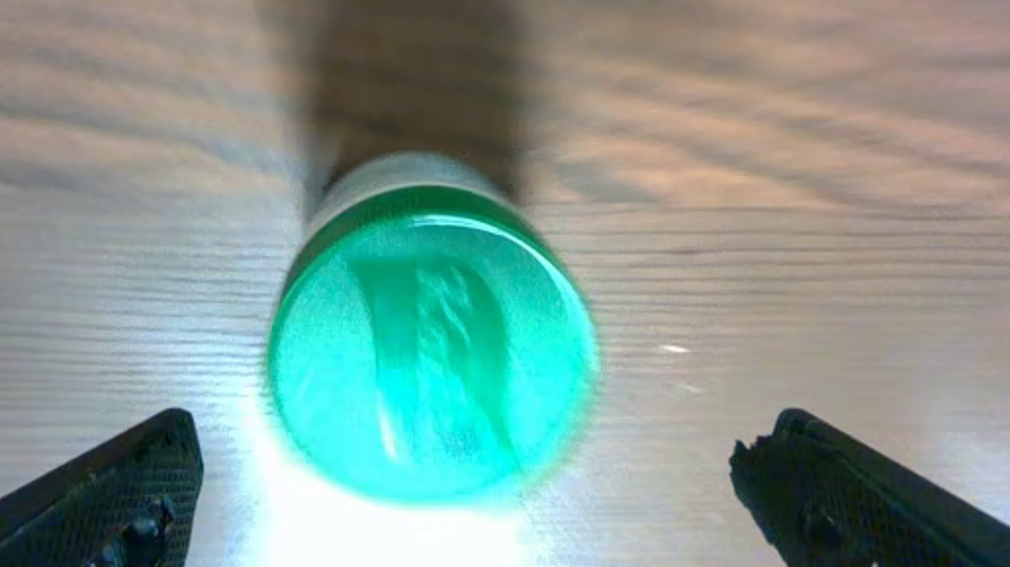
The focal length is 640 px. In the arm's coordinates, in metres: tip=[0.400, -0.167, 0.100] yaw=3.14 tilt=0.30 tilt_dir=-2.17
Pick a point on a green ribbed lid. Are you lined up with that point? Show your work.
Green ribbed lid: at (435, 350)
Where the gripper would land: (446, 363)
Error right in the image ≈ -0.002 m
Error up in the image ≈ 0.003 m
Image right, in the arm's axes = (cos(yaw), sin(yaw)) = (cos(3.14), sin(3.14)) = (-1.000, 0.002)
Image up, in the arm's axes = (-sin(yaw), cos(yaw)) = (-0.002, -1.000)
Move = error right × image right + error up × image up = -0.002 × (-1.000, 0.002) + 0.003 × (-0.002, -1.000) = (0.002, -0.003) m
Target = tip + move = (0.400, -0.167) + (0.002, -0.003) = (0.402, -0.170) m
Distance to move = √(0.002² + (-0.003)²) = 0.004 m
Lined up (within 0.02 m)? 0.004 < 0.02, so yes
